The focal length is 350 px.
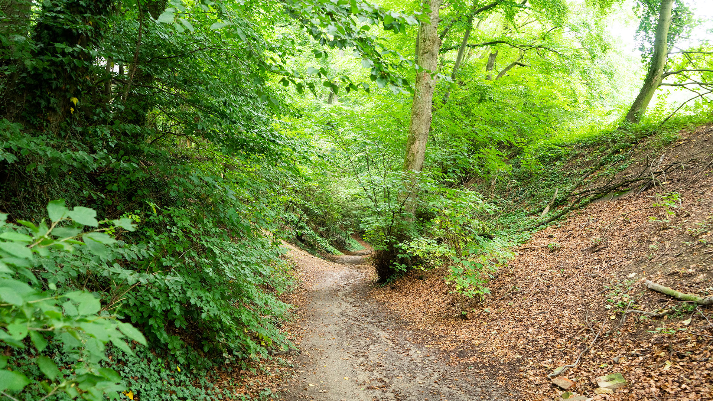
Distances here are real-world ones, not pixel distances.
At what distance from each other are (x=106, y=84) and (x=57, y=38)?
954 millimetres

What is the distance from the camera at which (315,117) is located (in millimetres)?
9445

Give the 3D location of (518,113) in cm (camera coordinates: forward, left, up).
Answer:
(1020, -471, 254)

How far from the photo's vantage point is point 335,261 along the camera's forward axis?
19.5 meters

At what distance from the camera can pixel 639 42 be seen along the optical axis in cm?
1144

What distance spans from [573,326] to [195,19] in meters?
7.20

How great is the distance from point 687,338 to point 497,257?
348 cm

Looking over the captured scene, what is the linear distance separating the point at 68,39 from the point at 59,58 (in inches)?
12.3

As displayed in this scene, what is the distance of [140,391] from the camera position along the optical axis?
332cm

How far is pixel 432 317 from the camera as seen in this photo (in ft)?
24.9

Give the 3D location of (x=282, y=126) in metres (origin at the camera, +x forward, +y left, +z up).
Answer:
(6.65, 1.41, 1.41)

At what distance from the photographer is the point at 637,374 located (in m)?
4.07

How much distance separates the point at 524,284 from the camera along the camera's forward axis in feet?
23.4

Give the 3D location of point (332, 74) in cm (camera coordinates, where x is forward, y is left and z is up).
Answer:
(2341, 157, 844)

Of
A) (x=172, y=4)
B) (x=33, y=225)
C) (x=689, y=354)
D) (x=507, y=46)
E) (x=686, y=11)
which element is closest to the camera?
(x=33, y=225)

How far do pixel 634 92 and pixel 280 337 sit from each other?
2465 cm

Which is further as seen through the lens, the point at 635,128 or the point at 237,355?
the point at 635,128

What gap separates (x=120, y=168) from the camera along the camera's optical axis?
4.18 meters

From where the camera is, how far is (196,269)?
13.6 ft

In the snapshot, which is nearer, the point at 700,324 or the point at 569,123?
the point at 700,324

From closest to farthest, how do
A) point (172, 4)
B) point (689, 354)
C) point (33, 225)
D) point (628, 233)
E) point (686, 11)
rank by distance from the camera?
point (33, 225), point (172, 4), point (689, 354), point (628, 233), point (686, 11)

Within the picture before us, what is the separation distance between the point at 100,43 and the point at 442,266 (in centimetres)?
807

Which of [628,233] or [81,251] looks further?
[628,233]
